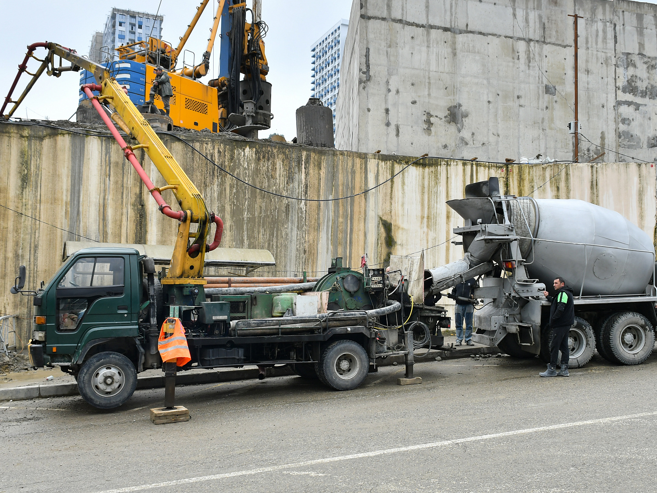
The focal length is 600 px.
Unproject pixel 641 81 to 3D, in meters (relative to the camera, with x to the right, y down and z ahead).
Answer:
(14.97, -7.91, 27.95)

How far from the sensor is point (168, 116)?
14755 mm

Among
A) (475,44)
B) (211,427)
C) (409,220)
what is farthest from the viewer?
(475,44)

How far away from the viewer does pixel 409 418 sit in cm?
715

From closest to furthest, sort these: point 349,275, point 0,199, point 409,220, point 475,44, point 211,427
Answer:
point 211,427 < point 349,275 < point 0,199 < point 409,220 < point 475,44

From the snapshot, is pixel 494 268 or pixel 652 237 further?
pixel 652 237

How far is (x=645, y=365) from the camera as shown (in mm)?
10780

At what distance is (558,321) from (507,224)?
189 centimetres

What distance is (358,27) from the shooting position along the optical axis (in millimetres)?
25808

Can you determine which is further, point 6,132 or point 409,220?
point 409,220

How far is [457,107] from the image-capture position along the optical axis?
25.8 metres

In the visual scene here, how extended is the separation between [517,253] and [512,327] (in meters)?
1.33

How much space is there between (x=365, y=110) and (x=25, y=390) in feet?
60.3

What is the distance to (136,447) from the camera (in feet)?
20.9

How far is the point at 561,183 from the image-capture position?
1661 centimetres

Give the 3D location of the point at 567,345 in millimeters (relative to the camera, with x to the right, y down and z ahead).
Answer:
(4058, 1685, 9948)

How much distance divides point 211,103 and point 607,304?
11.9 m

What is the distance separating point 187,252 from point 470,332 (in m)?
6.56

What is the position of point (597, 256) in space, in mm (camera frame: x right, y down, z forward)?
(4916, 176, 10670)

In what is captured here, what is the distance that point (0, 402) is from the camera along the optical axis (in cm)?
932

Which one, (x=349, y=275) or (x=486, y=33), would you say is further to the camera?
(x=486, y=33)

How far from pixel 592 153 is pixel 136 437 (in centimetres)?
2593

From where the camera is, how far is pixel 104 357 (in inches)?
326
